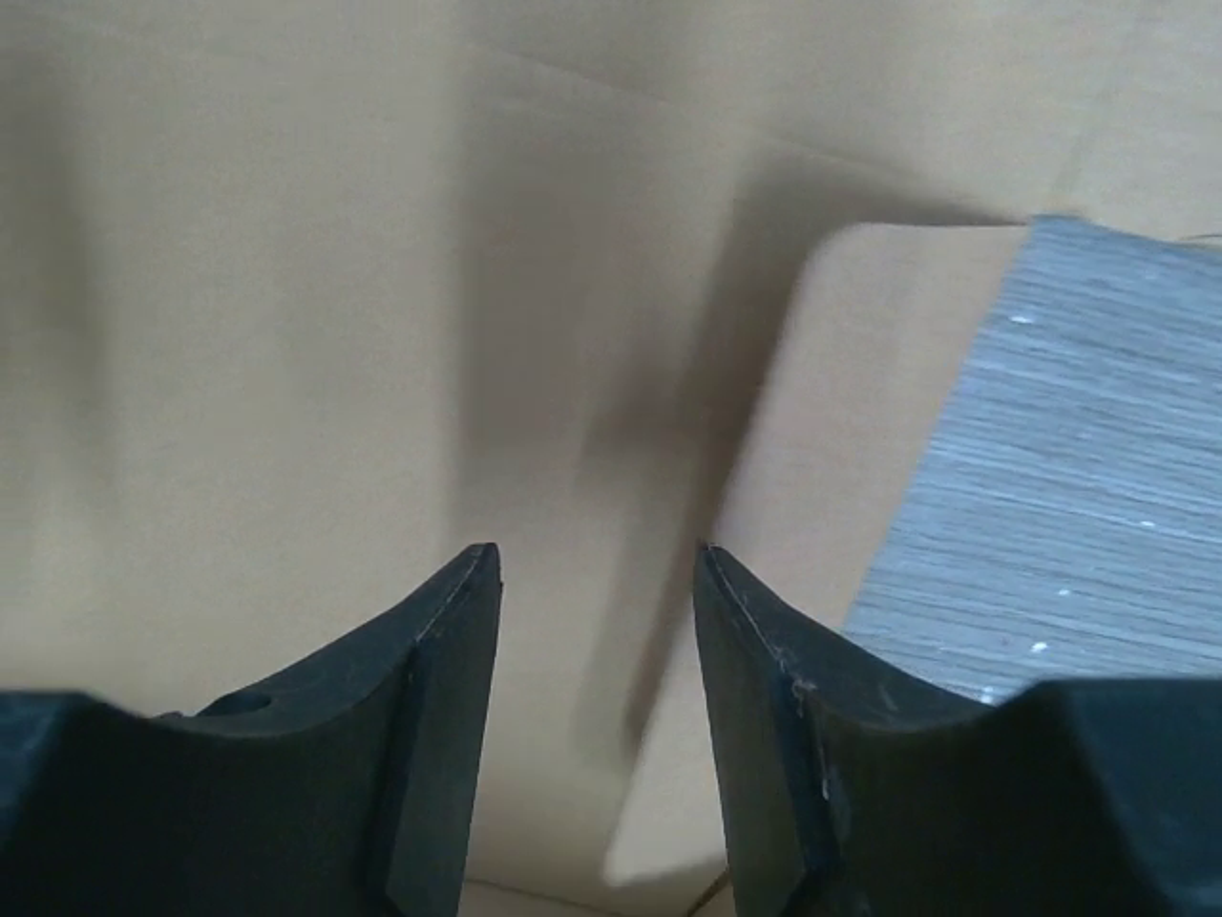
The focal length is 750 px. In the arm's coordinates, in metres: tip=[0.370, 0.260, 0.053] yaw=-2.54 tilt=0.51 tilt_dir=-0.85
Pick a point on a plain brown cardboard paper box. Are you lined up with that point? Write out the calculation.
Plain brown cardboard paper box: pixel (384, 285)
Where the gripper would land: (603, 482)
Gap right in the image ≈ -0.048 m
Gap up in the image ≈ 0.048 m
Image right, in the arm's axes = (cos(yaw), sin(yaw)) = (cos(-2.54), sin(-2.54)) = (-0.824, -0.566)
Image up, in the arm's axes = (-sin(yaw), cos(yaw)) = (0.566, -0.824)
Move = gap right · image right + gap up · image up = -0.048 · (-0.824, -0.566) + 0.048 · (0.566, -0.824) = (0.067, -0.012) m
New position = tip + move = (0.370, 0.260) + (0.067, -0.012) = (0.437, 0.248) m
Distance to move = √(0.067² + (-0.012)²) = 0.068 m
Lined up (within 0.02 m)? 0.068 ≥ 0.02, so no
